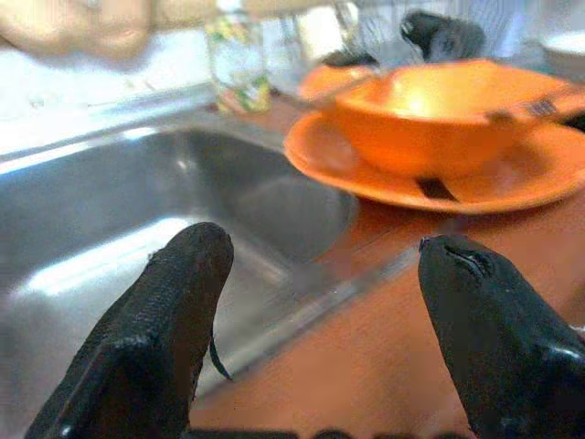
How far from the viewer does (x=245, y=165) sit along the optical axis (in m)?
0.430

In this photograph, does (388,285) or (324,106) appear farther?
(324,106)

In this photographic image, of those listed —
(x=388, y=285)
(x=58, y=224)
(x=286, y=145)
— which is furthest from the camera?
(x=58, y=224)

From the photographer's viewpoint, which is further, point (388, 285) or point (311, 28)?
point (311, 28)

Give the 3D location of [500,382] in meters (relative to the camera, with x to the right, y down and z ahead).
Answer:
(0.036, 0.029, 0.065)

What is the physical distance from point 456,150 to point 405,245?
0.224 ft

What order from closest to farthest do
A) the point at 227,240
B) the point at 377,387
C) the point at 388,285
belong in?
1. the point at 227,240
2. the point at 377,387
3. the point at 388,285

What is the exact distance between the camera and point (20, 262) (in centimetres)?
42.6

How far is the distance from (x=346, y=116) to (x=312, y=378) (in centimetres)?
15.1

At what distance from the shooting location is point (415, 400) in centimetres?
12.9

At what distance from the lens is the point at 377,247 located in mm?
207

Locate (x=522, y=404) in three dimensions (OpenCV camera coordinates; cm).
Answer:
(3.8, 3.1, 6.1)

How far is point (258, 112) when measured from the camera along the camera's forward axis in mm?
515

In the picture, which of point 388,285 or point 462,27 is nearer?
point 388,285

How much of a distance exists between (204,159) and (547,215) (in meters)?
0.383

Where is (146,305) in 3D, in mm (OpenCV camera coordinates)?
(-26, 15, 65)

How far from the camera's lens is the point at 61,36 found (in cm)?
45.0

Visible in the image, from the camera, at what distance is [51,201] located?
43.4cm

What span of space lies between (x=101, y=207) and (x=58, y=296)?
0.385 feet

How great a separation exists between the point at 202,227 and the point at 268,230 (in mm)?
339

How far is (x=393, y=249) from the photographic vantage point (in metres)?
0.204

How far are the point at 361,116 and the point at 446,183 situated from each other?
80 millimetres

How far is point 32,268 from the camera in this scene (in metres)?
0.435
